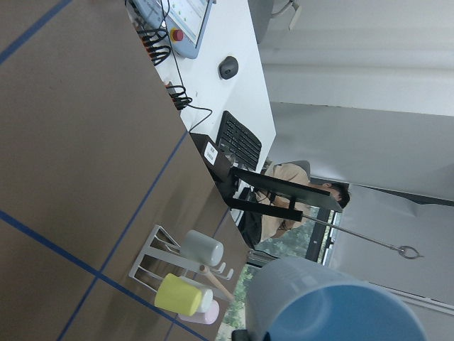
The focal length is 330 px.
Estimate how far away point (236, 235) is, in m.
1.29
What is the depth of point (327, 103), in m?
2.32
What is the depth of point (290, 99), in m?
2.44
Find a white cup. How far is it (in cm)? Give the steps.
Pixel: (202, 249)
Edges: (183, 241), (221, 258)
Size in pixels = √((221 − 183)² + (258 − 241)²) = 42 px
True size ≈ 10.0 cm
Depth = focal length × true size ÷ size in pixels = 330 × 10.0 ÷ 42 = 78.6 cm
